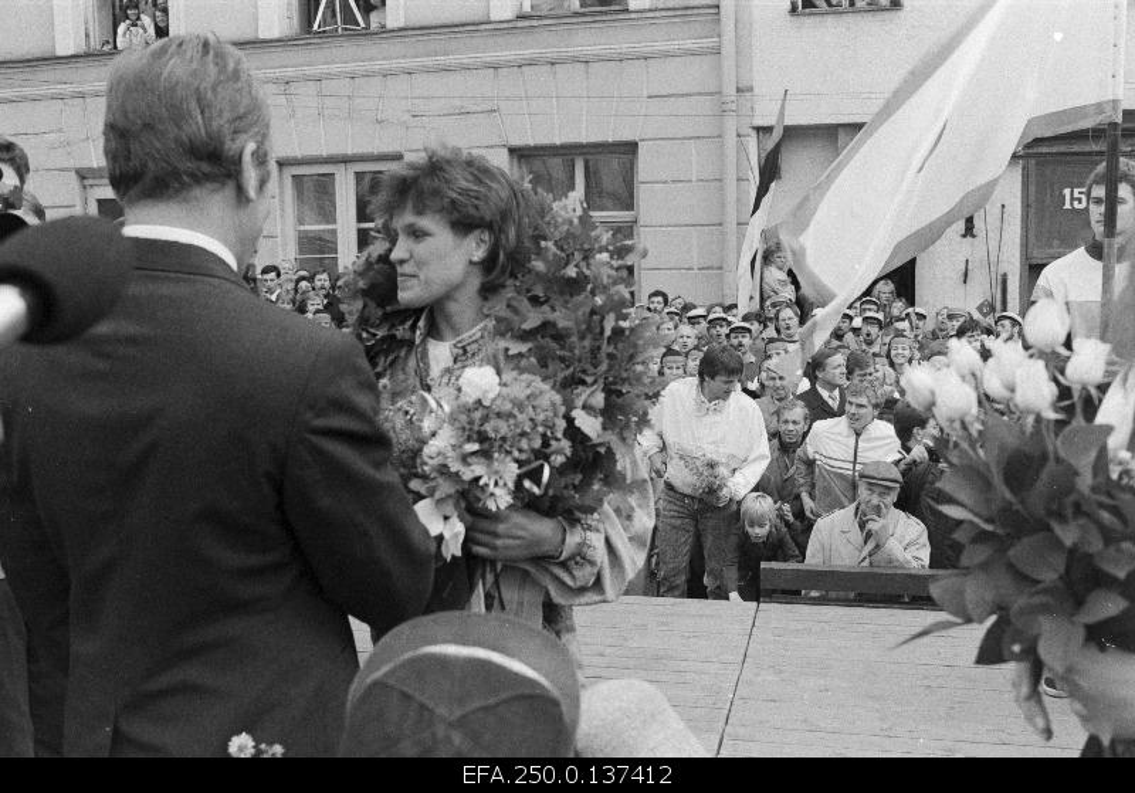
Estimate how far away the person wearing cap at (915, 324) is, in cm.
1010.2
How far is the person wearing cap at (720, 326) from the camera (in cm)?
940.6
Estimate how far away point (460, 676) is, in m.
1.249
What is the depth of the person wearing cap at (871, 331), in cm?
916.4
